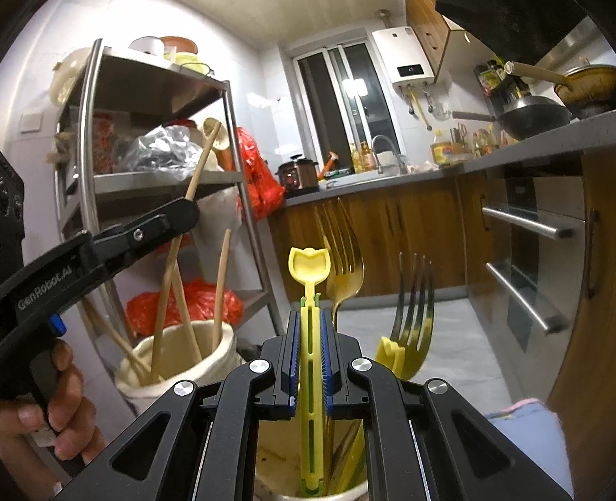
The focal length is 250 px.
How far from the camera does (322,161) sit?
2067 mm

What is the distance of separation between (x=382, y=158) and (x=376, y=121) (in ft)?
1.360

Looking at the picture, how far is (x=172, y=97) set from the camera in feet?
2.185

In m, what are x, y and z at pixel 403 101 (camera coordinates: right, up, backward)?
(0.736, 1.168, -1.574)

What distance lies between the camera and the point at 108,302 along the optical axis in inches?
13.66

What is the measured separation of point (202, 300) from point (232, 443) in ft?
2.101

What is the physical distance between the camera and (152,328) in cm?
51.0

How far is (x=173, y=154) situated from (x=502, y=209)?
3.151 feet

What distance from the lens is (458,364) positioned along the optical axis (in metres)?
0.802

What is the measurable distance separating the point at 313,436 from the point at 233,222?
1.008 m

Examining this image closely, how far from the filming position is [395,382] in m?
0.066

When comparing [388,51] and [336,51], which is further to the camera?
[336,51]

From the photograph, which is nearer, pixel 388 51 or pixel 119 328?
pixel 119 328

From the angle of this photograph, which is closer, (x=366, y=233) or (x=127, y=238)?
(x=127, y=238)

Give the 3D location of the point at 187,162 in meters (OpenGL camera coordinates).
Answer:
(-0.301, 0.222, -0.540)

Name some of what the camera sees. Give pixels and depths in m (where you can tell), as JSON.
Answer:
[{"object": "yellow plastic utensil", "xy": [310, 274], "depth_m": 0.145}, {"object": "metal cup", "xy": [279, 466]}]

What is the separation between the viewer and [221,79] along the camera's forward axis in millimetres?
1249

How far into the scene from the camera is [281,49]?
67.79 inches
